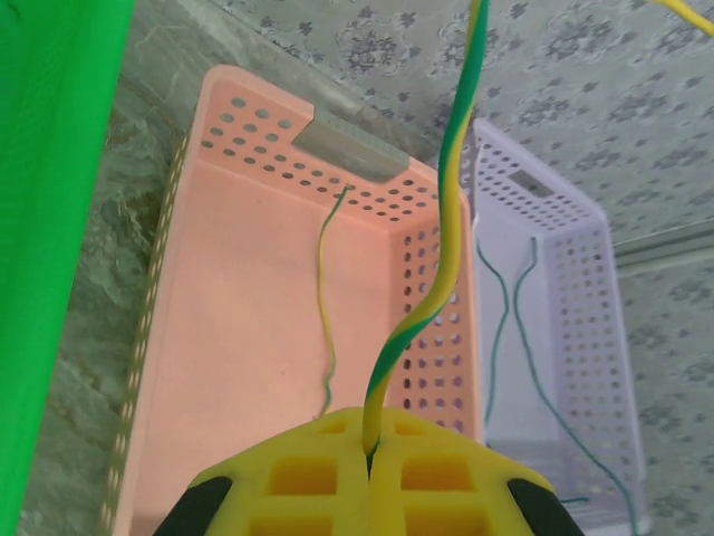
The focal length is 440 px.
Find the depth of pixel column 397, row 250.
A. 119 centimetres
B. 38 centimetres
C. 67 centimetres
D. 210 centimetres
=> B.
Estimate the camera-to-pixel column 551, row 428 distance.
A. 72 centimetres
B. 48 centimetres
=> B.
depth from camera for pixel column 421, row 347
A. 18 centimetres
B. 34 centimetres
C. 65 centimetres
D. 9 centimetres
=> B.
